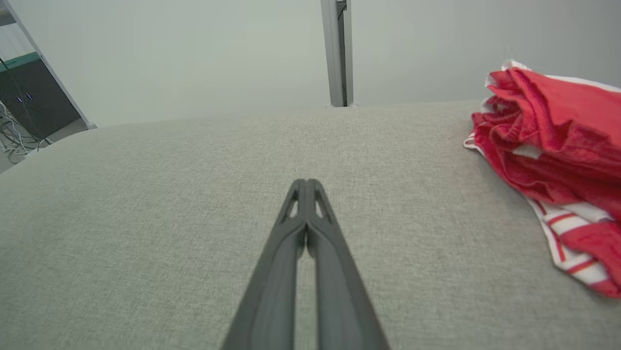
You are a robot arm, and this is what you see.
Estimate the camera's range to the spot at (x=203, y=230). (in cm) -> 20.1 centimeters
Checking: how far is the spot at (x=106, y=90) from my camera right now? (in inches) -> 32.1 inches
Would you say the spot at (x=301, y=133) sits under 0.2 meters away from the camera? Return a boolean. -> false
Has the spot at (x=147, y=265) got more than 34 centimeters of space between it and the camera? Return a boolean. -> false
